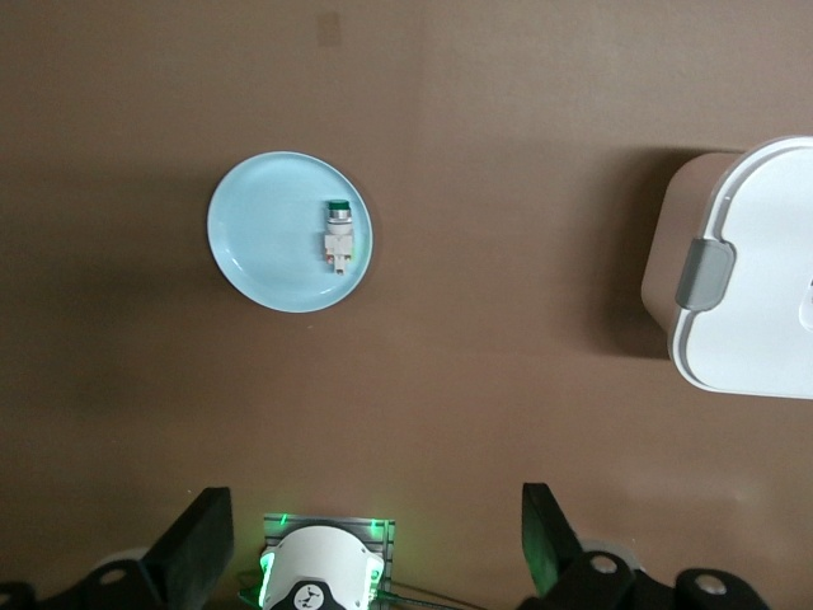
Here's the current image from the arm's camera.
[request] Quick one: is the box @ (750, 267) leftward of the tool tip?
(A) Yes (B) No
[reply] (B)
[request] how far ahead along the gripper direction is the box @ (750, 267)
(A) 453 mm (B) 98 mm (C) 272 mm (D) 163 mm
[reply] (C)
